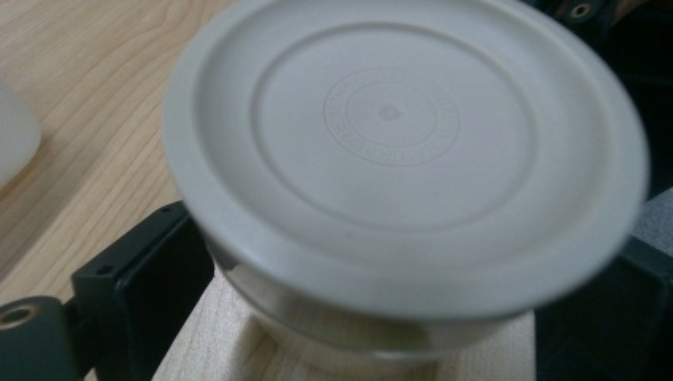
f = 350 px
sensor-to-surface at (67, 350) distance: 51 mm
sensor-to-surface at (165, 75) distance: 189 mm
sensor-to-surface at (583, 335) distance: 72 mm
